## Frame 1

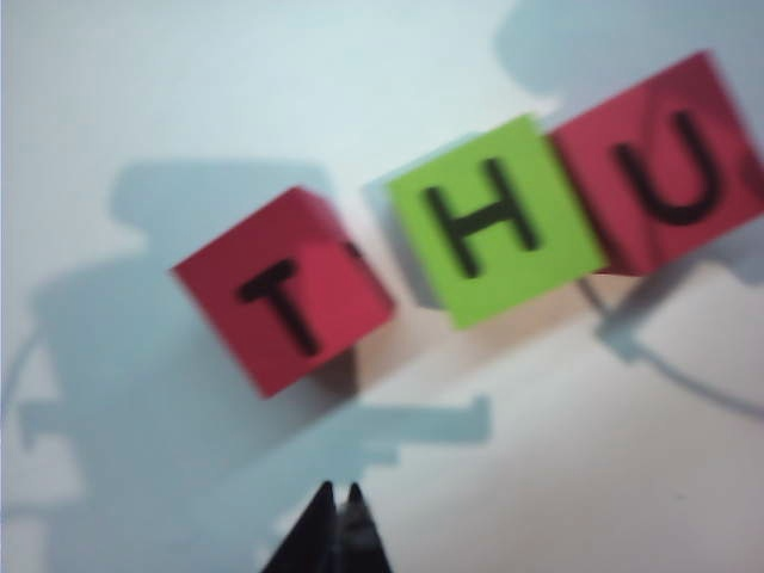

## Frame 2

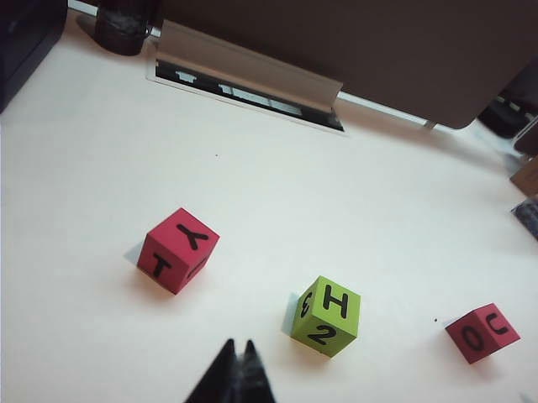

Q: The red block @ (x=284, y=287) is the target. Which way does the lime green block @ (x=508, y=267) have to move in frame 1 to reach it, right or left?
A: left
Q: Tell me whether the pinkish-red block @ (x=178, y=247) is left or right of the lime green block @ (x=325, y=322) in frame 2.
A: left
